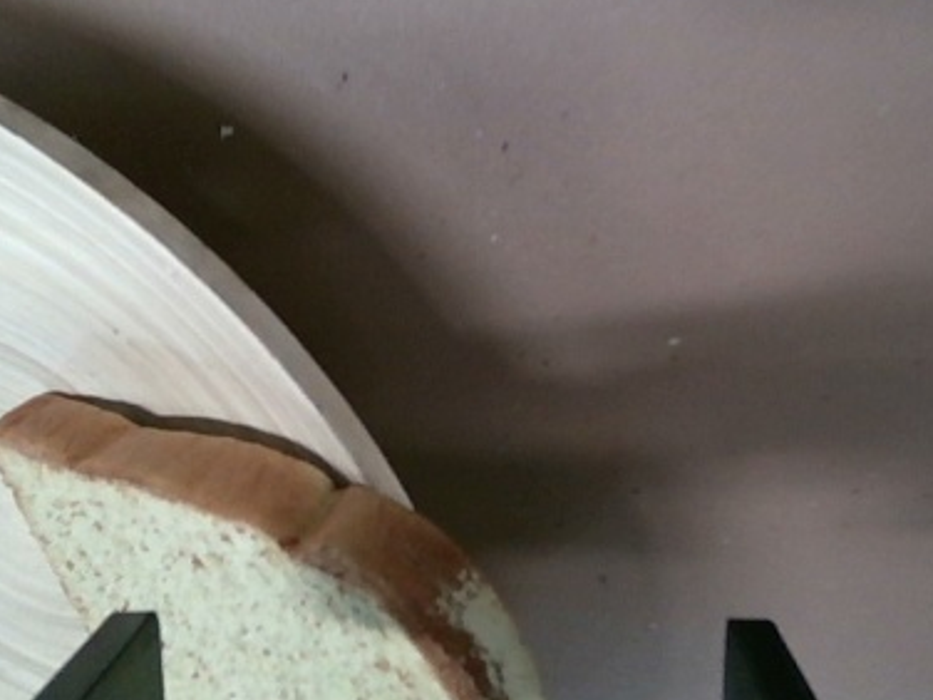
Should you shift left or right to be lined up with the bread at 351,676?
Pretty sure it's left.
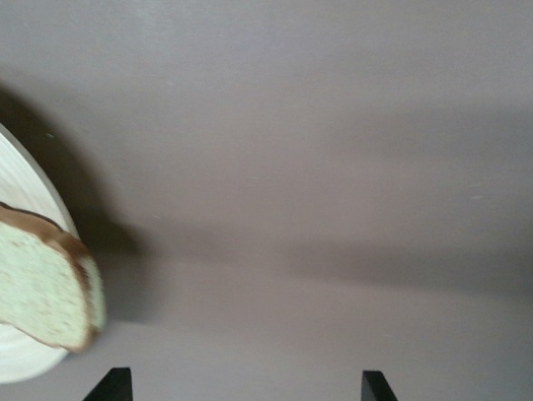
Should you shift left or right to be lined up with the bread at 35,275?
Pretty sure it's left.
